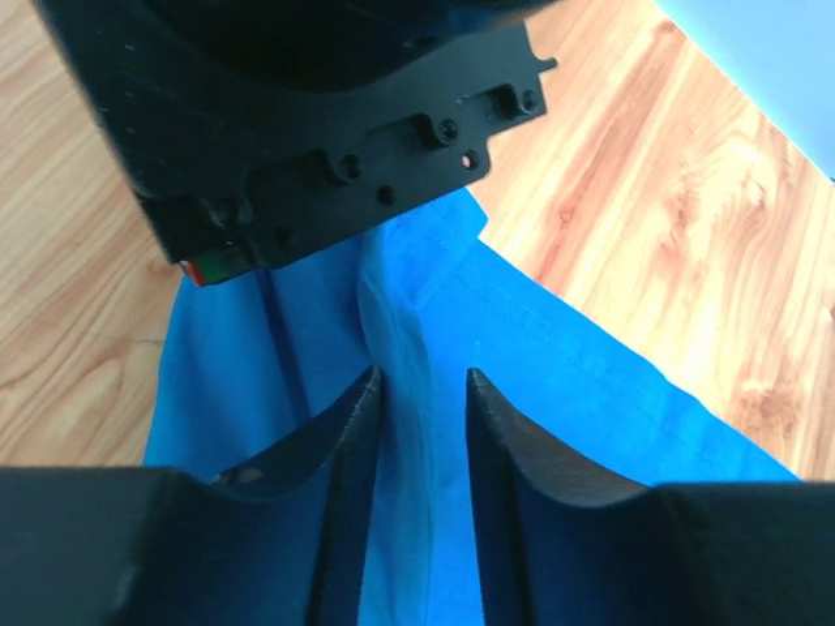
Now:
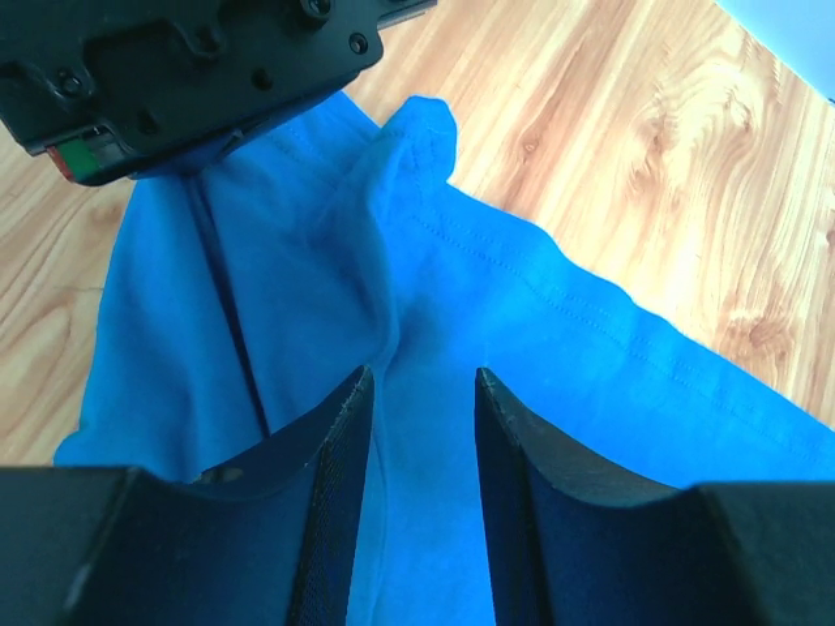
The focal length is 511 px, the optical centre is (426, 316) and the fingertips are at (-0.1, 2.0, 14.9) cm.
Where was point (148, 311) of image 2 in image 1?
[208, 372]
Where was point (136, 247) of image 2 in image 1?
[196, 304]
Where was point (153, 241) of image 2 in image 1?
[217, 301]
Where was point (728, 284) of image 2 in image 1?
[742, 356]
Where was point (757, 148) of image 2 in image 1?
[770, 225]
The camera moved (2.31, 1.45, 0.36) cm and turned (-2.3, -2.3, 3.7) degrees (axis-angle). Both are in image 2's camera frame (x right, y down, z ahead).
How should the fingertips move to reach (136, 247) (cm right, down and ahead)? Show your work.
Match in image 1: (196, 304)
Lens distortion: small
With the camera's turn undone = (196, 304) rotated by (2.3, 2.3, -3.7) degrees = (219, 298)
Disparity in x = 219 - 136 = 83 px
Pixels from centre = 219 - 426 = -207 px
Depth = (focal length × move right - pixels from centre × move ahead) / disparity = (511 × 2.31 - (-207) × 0.36) / 83 = (1180.41 - (-74.52)) / 83 = 1254.93 / 83 = 15.1 cm
Right of the camera = (x - centre x) × depth / focal length = (136 - 426) × 15.1 / 511 = -8.6 cm
Down from the camera = (y - centre y) × depth / focal length = (247 - 316) × 15.1 / 511 = -2.0 cm
Offset = (right, down, depth) - fingertips = (-8.6, -2.0, 15.1) - (-0.1, 2.0, 14.9) = (-8.5, -4.0, 0.2) cm
Between the fingers? no
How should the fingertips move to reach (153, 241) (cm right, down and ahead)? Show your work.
Match in image 1: (217, 301)
Lens distortion: small
With the camera's turn undone = (217, 301) rotated by (2.3, 2.3, -3.7) degrees = (239, 294)
Disparity in x = 239 - 153 = 86 px
Pixels from centre = 239 - 426 = -187 px
Depth = (focal length × move right - pixels from centre × move ahead) / disparity = (511 × 2.31 - (-187) × 0.36) / 86 = (1180.41 - (-67.32)) / 86 = 1247.73 / 86 = 14.5 cm
Right of the camera = (x - centre x) × depth / focal length = (153 - 426) × 14.5 / 511 = -7.7 cm
Down from the camera = (y - centre y) × depth / focal length = (241 - 316) × 14.5 / 511 = -2.1 cm
Offset = (right, down, depth) - fingertips = (-7.7, -2.1, 14.5) - (-0.1, 2.0, 14.9) = (-7.6, -4.1, -0.4) cm
Between the fingers? no
